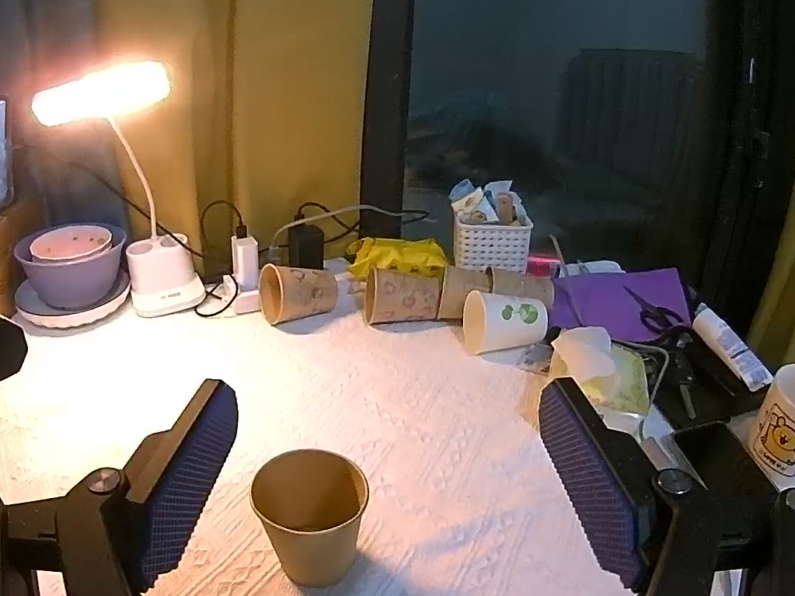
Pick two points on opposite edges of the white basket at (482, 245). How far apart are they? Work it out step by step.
Physical span ≈ 10.2 cm
Edge pixels: (454, 242), (529, 246)
Span in the image = sqrt((529 - 454)^2 + (246 - 242)^2) = 75 px
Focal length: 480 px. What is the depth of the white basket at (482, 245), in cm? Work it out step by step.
Distance = focal length * physical span / span in the image = 480 * 10.2 / 75 = 65.3 cm
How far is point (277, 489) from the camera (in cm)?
27.3
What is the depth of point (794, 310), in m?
0.768
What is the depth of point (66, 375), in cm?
42.3
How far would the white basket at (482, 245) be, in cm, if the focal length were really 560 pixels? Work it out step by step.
Distance = focal length * physical span / span in the image = 560 * 10.2 / 75 = 76.2 cm
